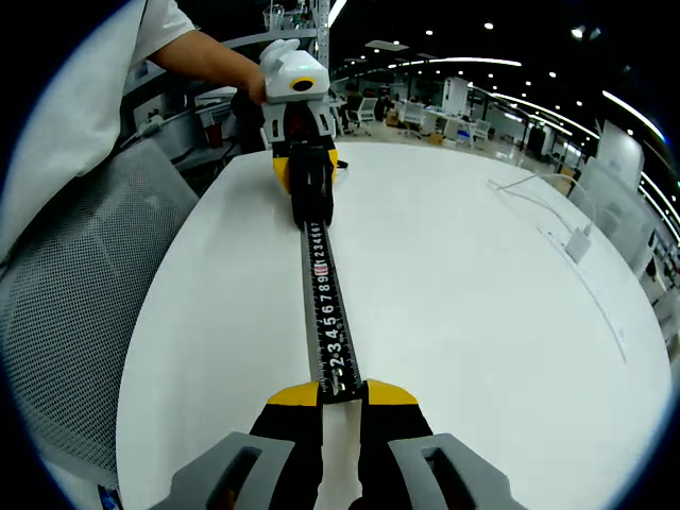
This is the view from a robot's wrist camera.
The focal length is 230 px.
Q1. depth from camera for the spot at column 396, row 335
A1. 15.4 centimetres

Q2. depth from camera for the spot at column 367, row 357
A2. 14.3 centimetres

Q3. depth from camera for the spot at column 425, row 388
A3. 12.5 centimetres

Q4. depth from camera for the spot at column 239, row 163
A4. 46.9 centimetres

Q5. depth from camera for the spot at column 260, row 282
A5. 19.3 centimetres

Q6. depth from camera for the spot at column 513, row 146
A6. 358.5 centimetres

